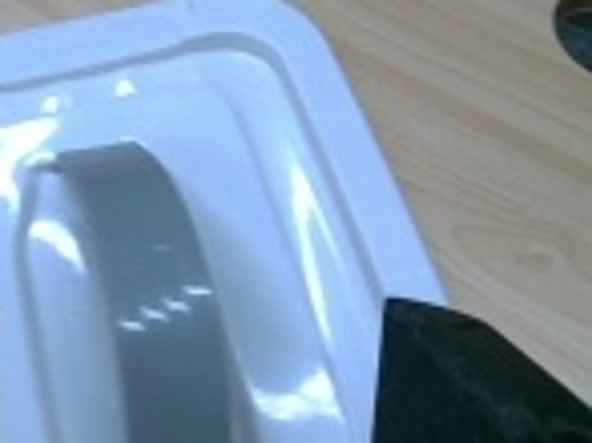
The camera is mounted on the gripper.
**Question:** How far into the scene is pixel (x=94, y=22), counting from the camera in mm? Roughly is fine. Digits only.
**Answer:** 287

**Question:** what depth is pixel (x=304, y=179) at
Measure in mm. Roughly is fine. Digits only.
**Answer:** 264

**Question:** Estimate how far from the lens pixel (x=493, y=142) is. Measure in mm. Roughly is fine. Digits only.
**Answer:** 288

